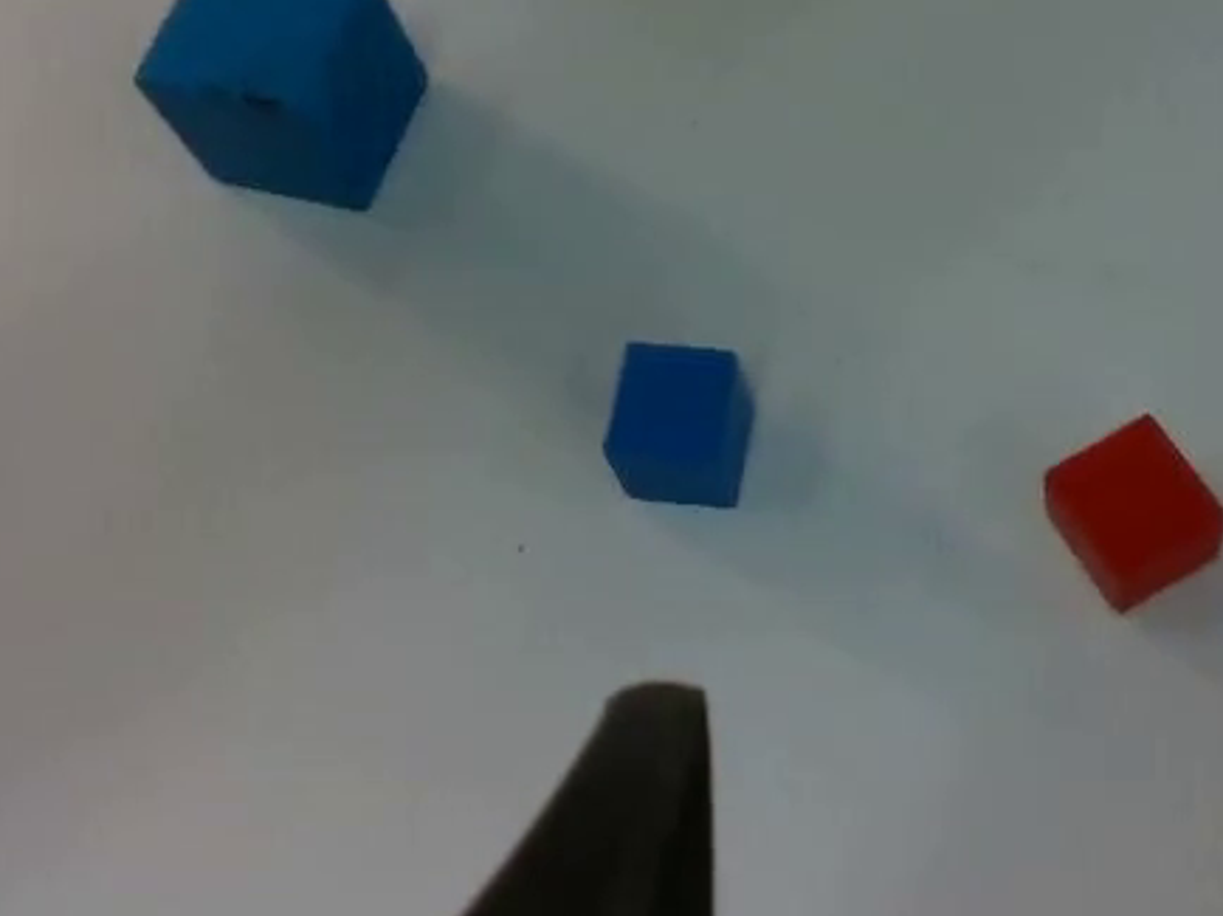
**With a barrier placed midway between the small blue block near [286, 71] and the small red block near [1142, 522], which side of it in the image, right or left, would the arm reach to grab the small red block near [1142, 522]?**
right

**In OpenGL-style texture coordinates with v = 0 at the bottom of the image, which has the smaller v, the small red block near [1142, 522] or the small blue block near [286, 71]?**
the small red block

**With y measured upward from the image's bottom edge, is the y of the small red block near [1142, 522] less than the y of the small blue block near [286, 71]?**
yes

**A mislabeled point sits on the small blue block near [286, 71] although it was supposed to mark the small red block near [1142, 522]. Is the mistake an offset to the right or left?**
left

